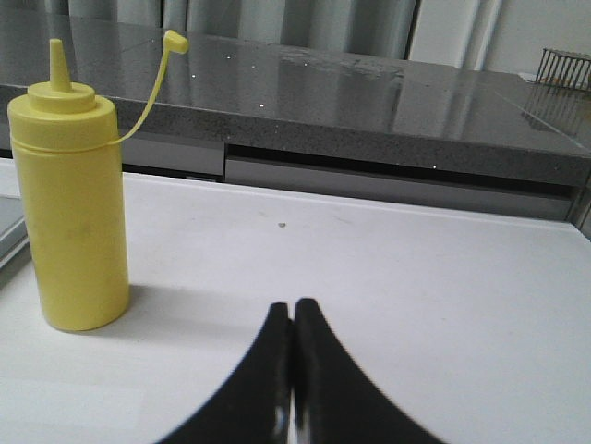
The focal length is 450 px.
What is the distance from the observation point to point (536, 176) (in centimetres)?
56.6

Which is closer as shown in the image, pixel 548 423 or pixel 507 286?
pixel 548 423

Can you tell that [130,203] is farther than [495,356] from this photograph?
Yes

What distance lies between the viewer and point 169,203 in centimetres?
52.9

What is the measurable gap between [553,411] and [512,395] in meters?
0.028

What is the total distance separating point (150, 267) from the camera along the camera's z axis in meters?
0.420

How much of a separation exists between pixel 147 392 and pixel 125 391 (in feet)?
0.046

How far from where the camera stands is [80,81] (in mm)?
584

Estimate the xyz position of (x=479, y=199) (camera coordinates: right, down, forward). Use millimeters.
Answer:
(246, -16, 600)

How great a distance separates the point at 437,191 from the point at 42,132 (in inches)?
18.54

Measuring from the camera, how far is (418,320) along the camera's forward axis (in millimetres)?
397

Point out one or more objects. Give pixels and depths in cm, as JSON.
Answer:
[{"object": "bottle", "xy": [73, 204], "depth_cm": 29.0}]

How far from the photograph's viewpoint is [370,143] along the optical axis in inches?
21.75

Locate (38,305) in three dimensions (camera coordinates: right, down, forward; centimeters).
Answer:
(-19.8, 7.3, 35.8)

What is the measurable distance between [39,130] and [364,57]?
904 millimetres

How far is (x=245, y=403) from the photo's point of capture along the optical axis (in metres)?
0.071

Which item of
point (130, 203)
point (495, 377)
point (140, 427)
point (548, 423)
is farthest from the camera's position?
point (130, 203)

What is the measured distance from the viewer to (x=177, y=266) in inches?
16.78
